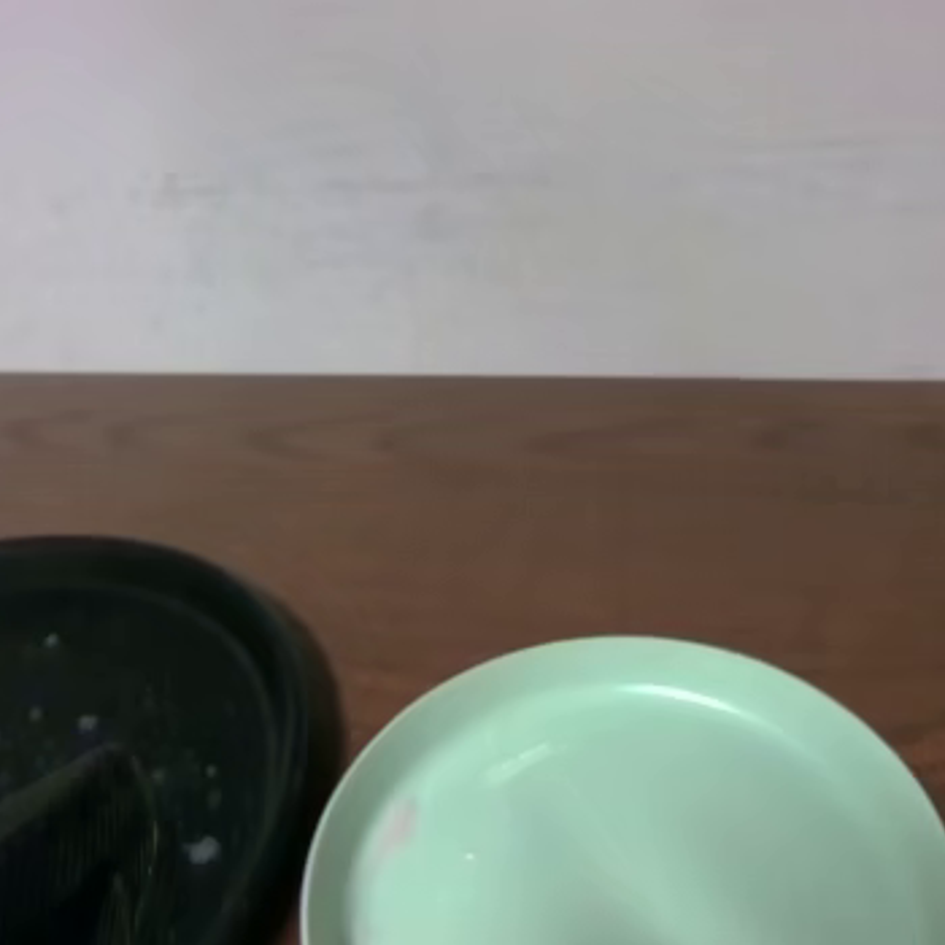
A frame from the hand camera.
### Quick one: fingertip distance to the plate seen at (625, 808)? Use mm. Digits only.
219

